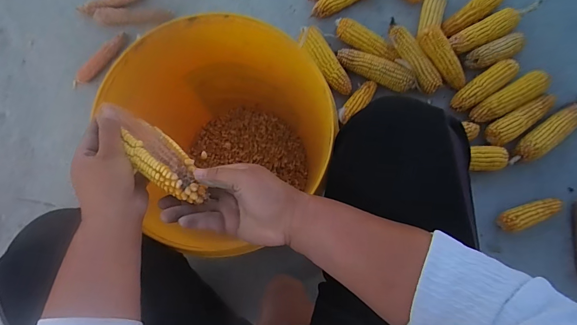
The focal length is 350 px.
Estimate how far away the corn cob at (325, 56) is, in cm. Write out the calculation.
Endpoints: (303, 27), (347, 95)
Real span ≈ 18.2 cm
Span in the image = √((347 − 303)² + (95 − 27)²) = 81 px
Depth = focal length × real span ÷ span in the image = 350 × 18.2 ÷ 81 = 78.6 cm
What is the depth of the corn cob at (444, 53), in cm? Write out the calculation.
Endpoints: (425, 29), (462, 87)
Real span ≈ 15.0 cm
Span in the image = √((462 − 425)² + (87 − 29)²) = 69 px
Depth = focal length × real span ÷ span in the image = 350 × 15.0 ÷ 69 = 76.1 cm
